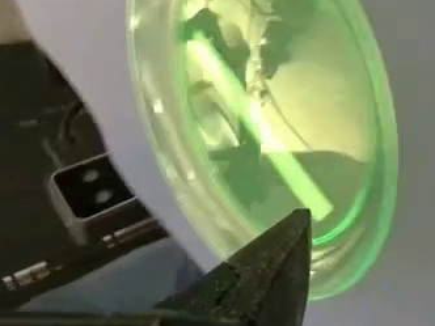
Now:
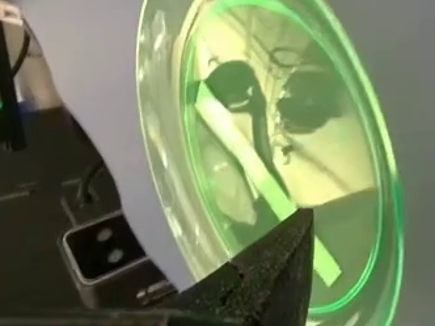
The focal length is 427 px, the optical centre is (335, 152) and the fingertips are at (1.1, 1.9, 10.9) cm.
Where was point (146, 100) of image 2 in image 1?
[139, 47]
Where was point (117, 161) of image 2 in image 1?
[98, 104]
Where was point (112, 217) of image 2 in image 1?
[97, 159]
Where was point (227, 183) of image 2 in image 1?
[216, 127]
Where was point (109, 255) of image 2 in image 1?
[97, 196]
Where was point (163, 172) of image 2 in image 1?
[156, 118]
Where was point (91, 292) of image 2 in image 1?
[81, 230]
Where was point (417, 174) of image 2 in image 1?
[413, 131]
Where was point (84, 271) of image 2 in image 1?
[74, 210]
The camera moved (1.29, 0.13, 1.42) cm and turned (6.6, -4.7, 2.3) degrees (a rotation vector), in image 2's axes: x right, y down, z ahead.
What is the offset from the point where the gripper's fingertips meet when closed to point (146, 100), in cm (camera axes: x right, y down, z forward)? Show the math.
Same point in image 1: (139, 47)
Lens distortion: small
Corrected for the turn = (139, 47) rotated by (-6.6, 4.7, -2.3) degrees = (181, 107)
Disparity in x = 181 - 146 = 35 px
Pixels from centre = 181 - 335 = -154 px
Depth = (focal length · move right - pixels from centre · move ahead) / disparity = (427 · 1.29 - (-154) · 1.42) / 35 = (550.83 - (-218.68)) / 35 = 769.51 / 35 = 22.0 cm
Right of the camera = (x - centre x) · depth / focal length = (146 - 335) · 22.0 / 427 = -9.7 cm
Down from the camera = (y - centre y) · depth / focal length = (100 - 152) · 22.0 / 427 = -2.7 cm
Offset = (right, down, depth) - fingertips = (-9.7, -2.7, 22.0) - (1.1, 1.9, 10.9) = (-10.8, -4.6, 11.1) cm
Would the fingertips close on that exact spot? no
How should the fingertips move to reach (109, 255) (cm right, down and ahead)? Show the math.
Same point in image 1: (97, 196)
Lens distortion: small
Corrected for the turn = (97, 196) rotated by (-6.6, 4.7, -2.3) degrees = (140, 252)
Disparity in x = 140 - 109 = 31 px
Pixels from centre = 140 - 335 = -195 px
Depth = (focal length · move right - pixels from centre · move ahead) / disparity = (427 · 1.29 - (-195) · 1.42) / 31 = (550.83 - (-276.9)) / 31 = 827.73 / 31 = 26.7 cm
Right of the camera ≈ -14.3 cm
Down from the camera ≈ 6.5 cm
Offset = (right, down, depth) - fingertips = (-14.3, 6.5, 26.7) - (1.1, 1.9, 10.9) = (-15.4, 4.6, 15.8) cm
Would the fingertips close on that exact spot? no
